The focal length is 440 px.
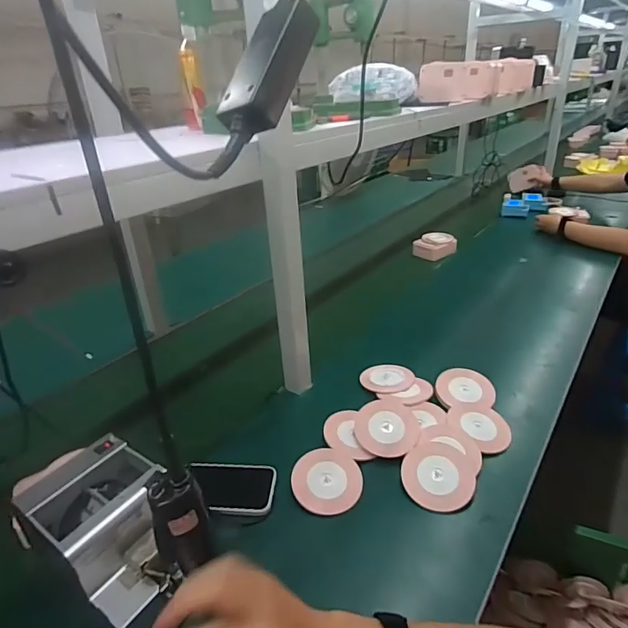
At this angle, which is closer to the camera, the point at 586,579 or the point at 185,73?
the point at 185,73

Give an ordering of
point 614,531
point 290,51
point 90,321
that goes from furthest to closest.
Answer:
point 614,531, point 90,321, point 290,51

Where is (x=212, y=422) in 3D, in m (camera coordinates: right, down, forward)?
(-0.172, 0.184, 0.749)

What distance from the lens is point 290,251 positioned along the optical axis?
2.316 ft

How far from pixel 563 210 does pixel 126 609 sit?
5.243 ft

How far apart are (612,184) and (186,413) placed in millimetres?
1563

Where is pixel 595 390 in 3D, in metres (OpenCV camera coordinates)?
(0.830, 0.225, 1.305)

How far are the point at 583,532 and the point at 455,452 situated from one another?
1.413ft

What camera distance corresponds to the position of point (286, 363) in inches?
31.56

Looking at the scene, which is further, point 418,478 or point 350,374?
point 350,374

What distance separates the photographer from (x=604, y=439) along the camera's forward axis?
4.211ft

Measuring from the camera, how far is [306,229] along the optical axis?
2.095 m

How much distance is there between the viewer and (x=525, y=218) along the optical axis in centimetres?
153.6

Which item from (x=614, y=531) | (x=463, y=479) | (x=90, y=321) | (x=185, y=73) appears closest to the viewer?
(x=463, y=479)

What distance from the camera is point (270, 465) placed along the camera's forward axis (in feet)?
2.165

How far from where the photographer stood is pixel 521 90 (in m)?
1.396

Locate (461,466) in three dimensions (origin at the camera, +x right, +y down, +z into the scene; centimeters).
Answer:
(21.3, 22.1, 64.1)

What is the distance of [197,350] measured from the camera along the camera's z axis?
3.636 ft

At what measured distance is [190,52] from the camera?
0.806 m

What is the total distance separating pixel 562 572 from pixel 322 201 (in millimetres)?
1593

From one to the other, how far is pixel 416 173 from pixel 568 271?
971 millimetres

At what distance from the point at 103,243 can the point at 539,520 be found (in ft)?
3.610

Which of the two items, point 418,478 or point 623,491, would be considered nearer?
point 418,478
